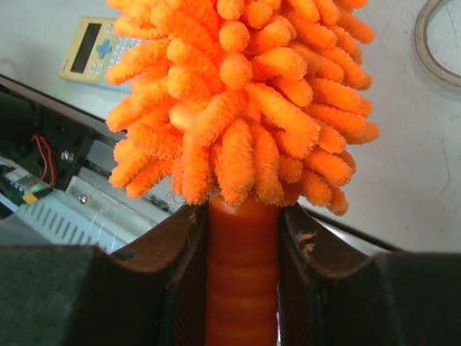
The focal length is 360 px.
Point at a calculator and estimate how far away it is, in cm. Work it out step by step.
Location: (97, 48)
Edge pixels: (94, 85), (111, 18)
Apparent size = √((111 − 94)² + (85 − 18)²) = 69 px
Actual size ≈ 7.6 cm
Depth = focal length × actual size / apparent size = 360 × 7.6 / 69 = 39.7 cm
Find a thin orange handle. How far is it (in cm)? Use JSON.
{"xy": [243, 233], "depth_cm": 10.8}
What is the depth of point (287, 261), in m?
0.092
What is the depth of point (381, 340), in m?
0.040
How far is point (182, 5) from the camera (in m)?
0.097
